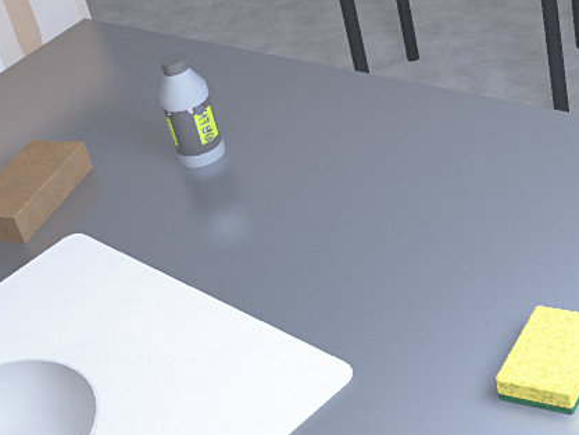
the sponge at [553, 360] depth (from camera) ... 97 cm
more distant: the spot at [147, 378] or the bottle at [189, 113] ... The bottle at [189, 113]
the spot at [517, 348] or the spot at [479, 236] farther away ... The spot at [479, 236]
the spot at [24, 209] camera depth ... 133 cm
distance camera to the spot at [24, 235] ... 133 cm
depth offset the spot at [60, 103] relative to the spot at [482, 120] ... 27 cm
